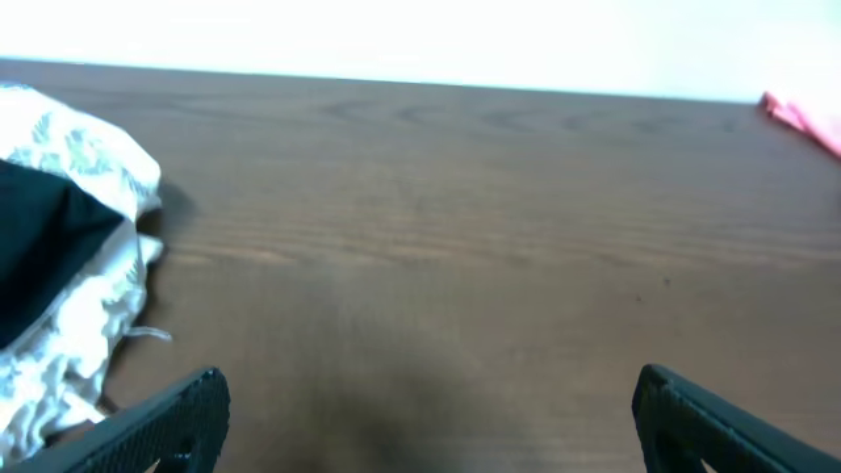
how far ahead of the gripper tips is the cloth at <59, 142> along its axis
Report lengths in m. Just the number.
0.168
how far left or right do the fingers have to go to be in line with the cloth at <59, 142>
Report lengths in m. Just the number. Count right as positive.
-0.206
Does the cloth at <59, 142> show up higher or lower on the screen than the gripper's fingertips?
higher
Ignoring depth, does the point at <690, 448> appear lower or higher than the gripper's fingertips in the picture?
lower
